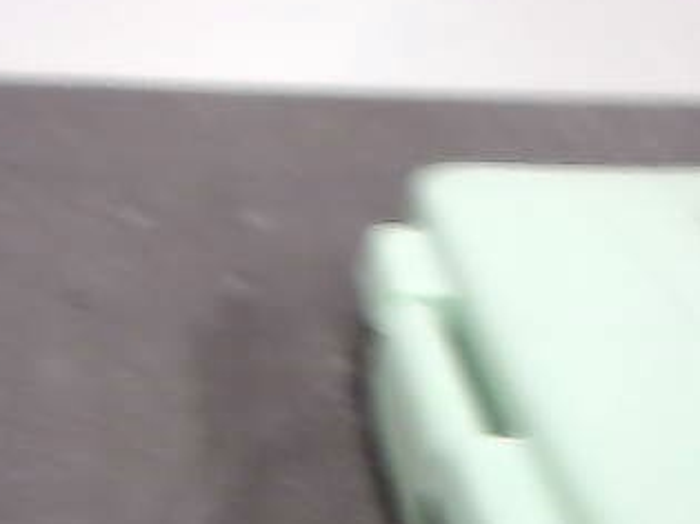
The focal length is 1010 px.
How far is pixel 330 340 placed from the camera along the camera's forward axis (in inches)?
18.04

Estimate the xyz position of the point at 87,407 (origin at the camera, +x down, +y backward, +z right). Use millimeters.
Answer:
(59, -402, -106)

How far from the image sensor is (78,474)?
0.37m

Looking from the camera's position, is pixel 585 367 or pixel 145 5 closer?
pixel 585 367

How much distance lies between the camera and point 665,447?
267mm

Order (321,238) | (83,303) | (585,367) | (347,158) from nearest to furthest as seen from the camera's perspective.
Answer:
(585,367) → (83,303) → (321,238) → (347,158)

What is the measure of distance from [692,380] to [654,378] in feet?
0.04

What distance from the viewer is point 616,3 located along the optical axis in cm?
75.1

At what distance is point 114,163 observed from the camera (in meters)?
0.60

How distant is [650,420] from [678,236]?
0.12m

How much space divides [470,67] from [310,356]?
0.37 meters

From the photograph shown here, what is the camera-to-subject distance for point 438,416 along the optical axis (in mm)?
298

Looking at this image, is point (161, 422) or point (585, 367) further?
point (161, 422)

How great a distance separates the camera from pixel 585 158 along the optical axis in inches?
26.31

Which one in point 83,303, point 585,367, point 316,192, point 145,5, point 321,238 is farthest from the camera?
point 145,5

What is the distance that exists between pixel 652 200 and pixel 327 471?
16.7 cm

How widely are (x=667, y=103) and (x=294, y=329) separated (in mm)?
429

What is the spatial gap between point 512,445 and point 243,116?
0.45m

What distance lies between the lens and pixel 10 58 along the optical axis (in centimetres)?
69.3

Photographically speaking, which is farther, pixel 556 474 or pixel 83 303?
pixel 83 303

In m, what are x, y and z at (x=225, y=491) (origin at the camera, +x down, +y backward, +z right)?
(0.085, -0.365, -0.046)

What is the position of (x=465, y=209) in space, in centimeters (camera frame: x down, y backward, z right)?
(-2.0, -38.6, 4.4)

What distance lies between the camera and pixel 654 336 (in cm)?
31.6
